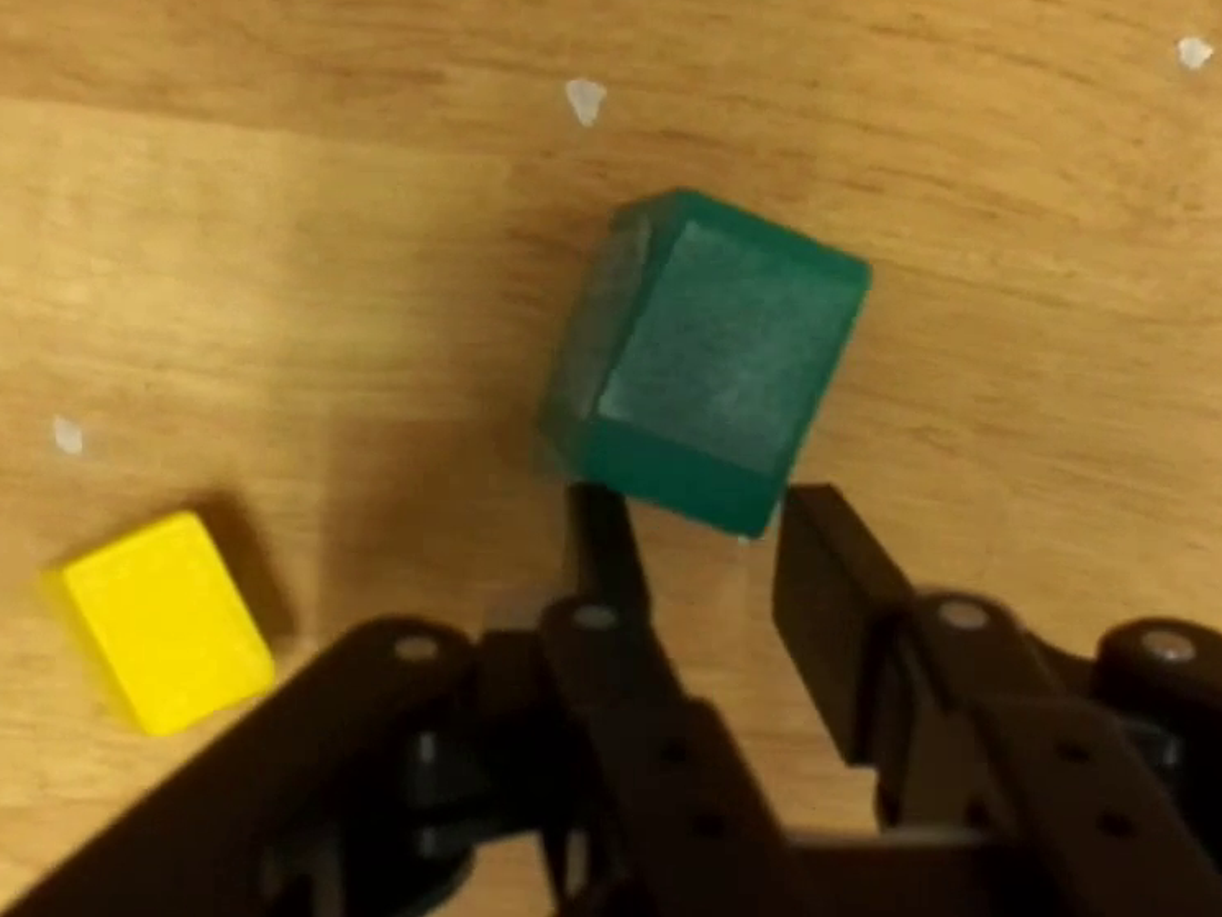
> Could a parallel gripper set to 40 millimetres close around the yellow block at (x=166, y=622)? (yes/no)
yes
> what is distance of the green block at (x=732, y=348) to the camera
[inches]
5.9 inches
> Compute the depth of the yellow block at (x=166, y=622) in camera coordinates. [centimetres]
16.8 centimetres
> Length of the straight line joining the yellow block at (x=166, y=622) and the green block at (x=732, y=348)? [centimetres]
8.6 centimetres
